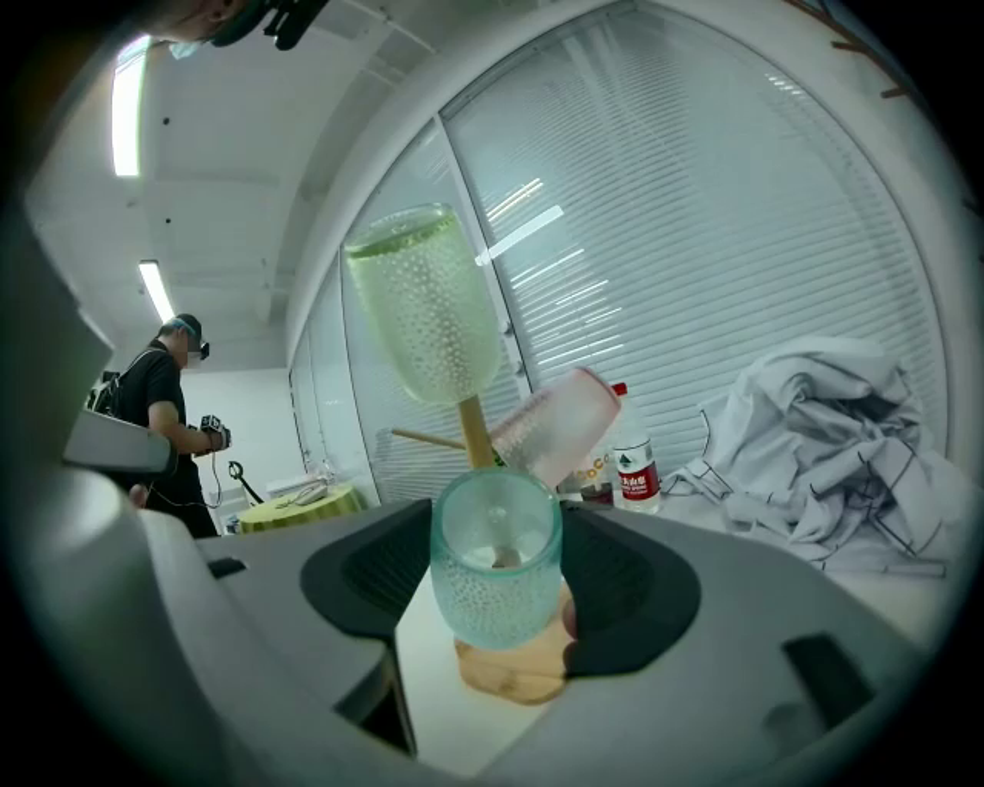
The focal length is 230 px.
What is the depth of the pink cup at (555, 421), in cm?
19.3
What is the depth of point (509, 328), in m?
0.576
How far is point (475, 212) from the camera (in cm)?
61.8
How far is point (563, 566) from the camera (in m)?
0.083
